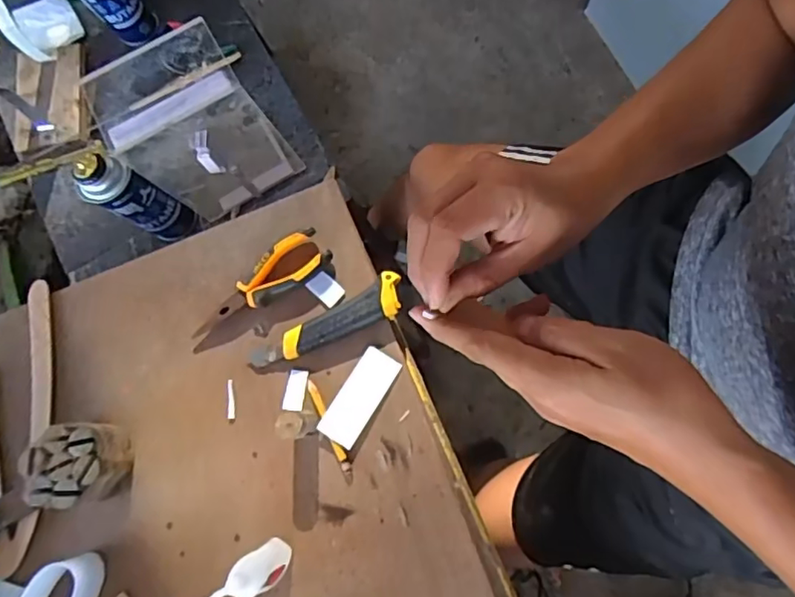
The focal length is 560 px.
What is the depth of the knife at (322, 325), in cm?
57.0
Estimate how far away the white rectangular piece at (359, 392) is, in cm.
55.5
